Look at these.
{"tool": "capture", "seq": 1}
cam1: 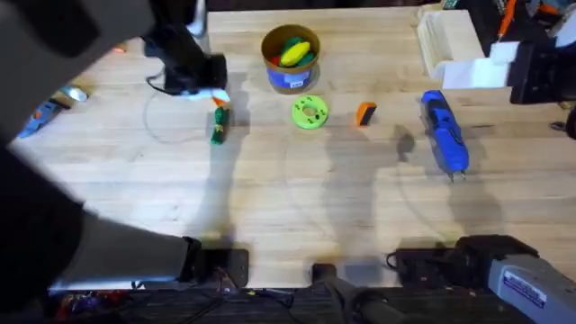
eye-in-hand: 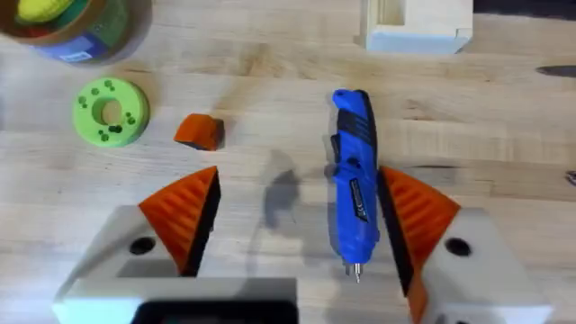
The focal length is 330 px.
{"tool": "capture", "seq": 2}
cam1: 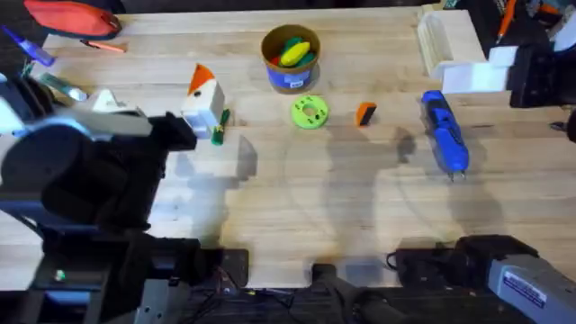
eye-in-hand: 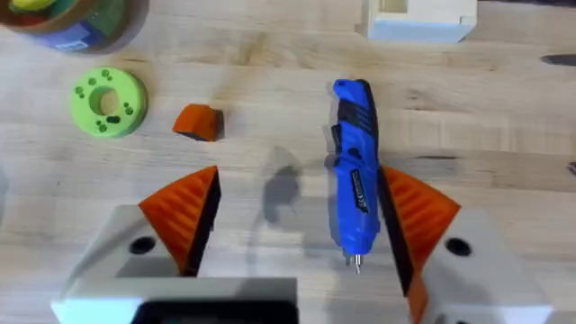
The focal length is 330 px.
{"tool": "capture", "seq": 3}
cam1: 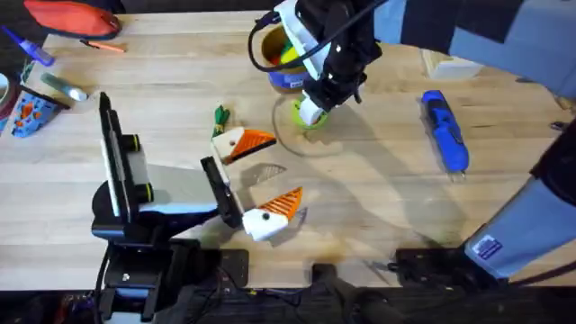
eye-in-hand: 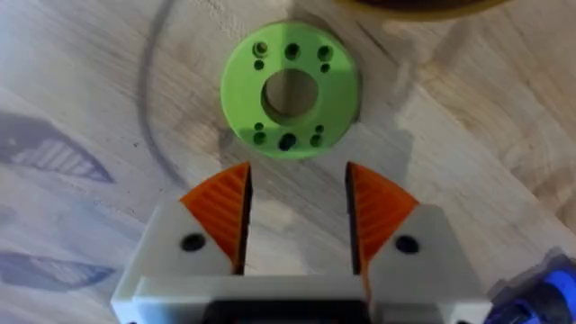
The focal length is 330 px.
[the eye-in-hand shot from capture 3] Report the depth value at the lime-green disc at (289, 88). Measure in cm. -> 22.1 centimeters
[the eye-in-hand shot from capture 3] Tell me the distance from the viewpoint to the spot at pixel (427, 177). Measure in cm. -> 25.9 centimeters
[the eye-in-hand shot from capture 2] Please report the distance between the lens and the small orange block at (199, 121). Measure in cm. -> 35.5 centimeters
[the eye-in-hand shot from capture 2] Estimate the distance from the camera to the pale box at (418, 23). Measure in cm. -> 37.3 centimeters
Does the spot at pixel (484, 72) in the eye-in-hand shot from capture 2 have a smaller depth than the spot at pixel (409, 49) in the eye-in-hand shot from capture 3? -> no
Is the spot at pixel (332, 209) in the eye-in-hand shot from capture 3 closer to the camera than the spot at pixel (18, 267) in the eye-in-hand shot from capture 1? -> yes
